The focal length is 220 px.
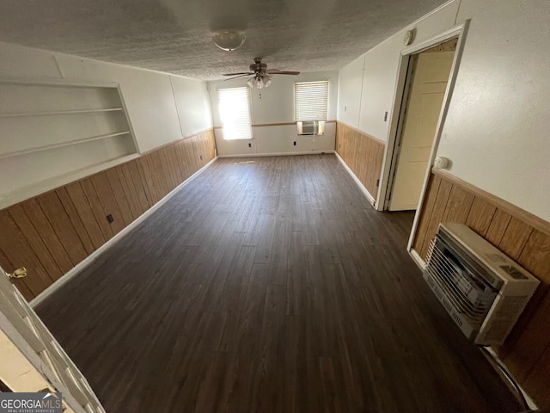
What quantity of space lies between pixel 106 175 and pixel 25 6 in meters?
1.98

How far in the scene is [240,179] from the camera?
514 cm

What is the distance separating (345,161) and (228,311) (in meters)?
4.62

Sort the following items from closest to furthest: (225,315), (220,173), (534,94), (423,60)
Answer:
(534,94) → (225,315) → (423,60) → (220,173)

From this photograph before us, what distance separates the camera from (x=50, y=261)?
224 centimetres

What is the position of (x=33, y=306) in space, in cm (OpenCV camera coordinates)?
(-221, 92, 205)

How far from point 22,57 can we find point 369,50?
13.6 feet

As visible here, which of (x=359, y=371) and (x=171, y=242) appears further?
(x=171, y=242)

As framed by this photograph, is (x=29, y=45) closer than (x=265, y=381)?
No

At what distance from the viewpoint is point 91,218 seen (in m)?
2.71

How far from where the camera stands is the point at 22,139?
212 centimetres

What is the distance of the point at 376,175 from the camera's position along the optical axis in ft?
11.2

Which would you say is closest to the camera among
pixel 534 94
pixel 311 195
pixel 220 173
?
pixel 534 94

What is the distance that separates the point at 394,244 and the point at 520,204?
57.0 inches

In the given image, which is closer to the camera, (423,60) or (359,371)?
(359,371)

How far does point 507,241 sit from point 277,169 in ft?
15.3

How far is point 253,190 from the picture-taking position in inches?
176

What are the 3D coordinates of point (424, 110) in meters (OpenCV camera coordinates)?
(1.82, -1.17, 2.74)

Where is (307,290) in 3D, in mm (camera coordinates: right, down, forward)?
(300, 781, 2090)

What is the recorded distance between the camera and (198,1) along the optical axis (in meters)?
1.42

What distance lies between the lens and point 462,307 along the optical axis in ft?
4.86

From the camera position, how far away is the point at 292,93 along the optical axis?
20.4 feet

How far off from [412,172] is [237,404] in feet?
10.5
